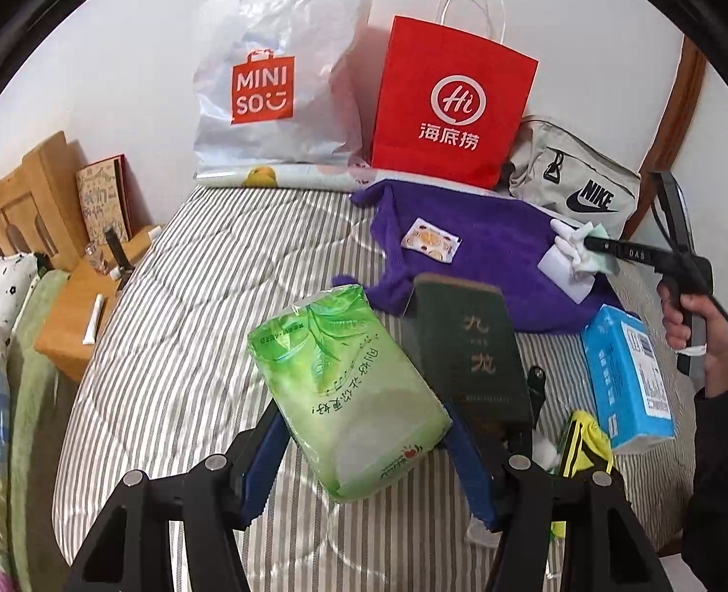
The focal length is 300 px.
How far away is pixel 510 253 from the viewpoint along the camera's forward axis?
37.3 cm

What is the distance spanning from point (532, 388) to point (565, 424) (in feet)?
0.169

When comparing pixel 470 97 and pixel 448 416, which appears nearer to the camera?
pixel 448 416

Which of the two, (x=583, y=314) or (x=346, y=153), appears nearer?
(x=583, y=314)

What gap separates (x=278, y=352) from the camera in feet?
0.354

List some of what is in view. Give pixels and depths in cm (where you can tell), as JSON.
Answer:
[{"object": "green soft tissue pack", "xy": [342, 378], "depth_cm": 10.3}, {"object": "yellow pouch", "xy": [583, 441], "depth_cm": 18.5}, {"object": "white block", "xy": [562, 274], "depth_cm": 33.5}, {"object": "red paper bag", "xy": [449, 104], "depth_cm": 37.2}, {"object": "Miniso bag", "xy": [274, 94], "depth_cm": 30.7}, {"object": "blue carton", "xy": [626, 373]}]

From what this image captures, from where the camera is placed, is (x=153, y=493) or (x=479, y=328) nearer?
(x=153, y=493)

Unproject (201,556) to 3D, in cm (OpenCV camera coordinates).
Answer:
(-3.4, 5.2, 3.7)

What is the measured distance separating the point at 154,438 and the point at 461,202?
17.49 inches

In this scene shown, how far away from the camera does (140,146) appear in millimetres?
459

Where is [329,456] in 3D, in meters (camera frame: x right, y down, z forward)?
(-0.012, 0.053, 0.089)

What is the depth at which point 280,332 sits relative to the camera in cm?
11.3

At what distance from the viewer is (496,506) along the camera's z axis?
0.186 ft

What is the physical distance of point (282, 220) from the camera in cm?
35.7

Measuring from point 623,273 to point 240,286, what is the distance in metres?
0.664

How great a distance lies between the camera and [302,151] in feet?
1.233

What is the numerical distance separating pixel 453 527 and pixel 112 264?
2.384 feet

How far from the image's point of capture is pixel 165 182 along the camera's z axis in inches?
21.16
